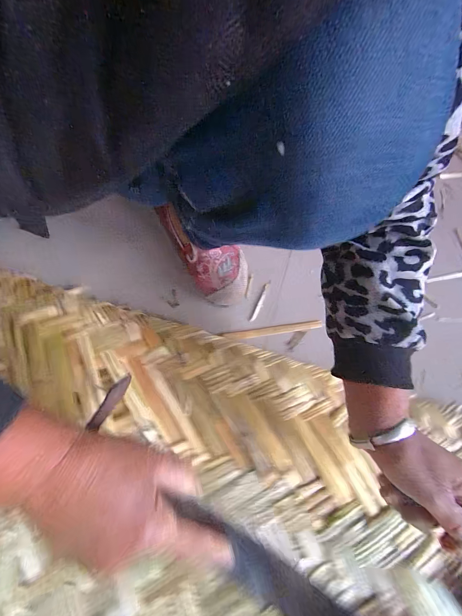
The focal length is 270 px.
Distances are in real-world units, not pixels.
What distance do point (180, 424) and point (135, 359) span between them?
0.11m

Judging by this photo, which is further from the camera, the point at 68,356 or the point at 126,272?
the point at 126,272

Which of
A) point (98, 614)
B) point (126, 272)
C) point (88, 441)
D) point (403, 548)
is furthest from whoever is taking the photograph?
point (126, 272)

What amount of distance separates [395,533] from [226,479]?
0.23 metres

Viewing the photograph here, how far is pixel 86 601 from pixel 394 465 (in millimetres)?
368

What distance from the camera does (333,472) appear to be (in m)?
0.35

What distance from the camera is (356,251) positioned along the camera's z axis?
0.26 metres

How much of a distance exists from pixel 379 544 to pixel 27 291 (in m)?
0.61

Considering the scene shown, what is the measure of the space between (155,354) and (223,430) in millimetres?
140

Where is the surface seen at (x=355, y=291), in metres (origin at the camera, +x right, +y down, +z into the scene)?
(0.120, -0.016, 0.258)

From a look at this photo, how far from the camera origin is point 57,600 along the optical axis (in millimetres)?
298

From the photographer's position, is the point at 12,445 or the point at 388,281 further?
the point at 388,281

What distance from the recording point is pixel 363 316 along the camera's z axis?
0.25 m

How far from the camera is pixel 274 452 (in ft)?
1.17

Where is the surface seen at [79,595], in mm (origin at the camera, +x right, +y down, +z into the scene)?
(-171, 325, 301)

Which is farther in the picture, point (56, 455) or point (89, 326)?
point (89, 326)

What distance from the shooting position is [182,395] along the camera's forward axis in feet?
1.20

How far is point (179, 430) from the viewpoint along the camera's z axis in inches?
13.95

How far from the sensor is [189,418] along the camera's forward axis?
35.8 cm

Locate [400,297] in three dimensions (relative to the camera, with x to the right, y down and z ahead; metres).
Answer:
(0.157, -0.009, 0.246)

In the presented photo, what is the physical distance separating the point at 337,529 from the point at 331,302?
29.9cm

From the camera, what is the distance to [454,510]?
22.7cm

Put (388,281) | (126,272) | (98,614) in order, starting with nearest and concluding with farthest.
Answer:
(388,281), (98,614), (126,272)
